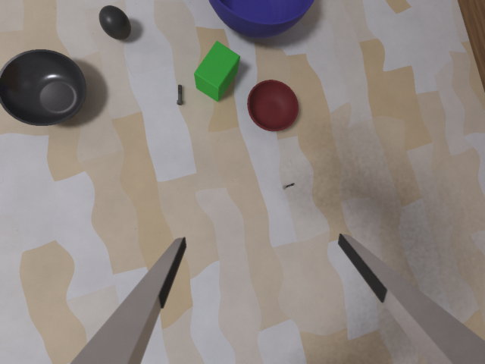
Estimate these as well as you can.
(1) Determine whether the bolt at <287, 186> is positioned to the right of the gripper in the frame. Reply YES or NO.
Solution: YES.
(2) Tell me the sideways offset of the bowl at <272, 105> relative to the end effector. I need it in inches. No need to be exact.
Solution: 2 in to the right.
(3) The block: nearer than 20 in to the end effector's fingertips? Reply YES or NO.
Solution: YES.
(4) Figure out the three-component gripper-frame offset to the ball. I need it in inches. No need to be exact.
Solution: 7 in to the left, 7 in up, 10 in forward.
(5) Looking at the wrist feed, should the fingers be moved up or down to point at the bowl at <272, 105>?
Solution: Up.
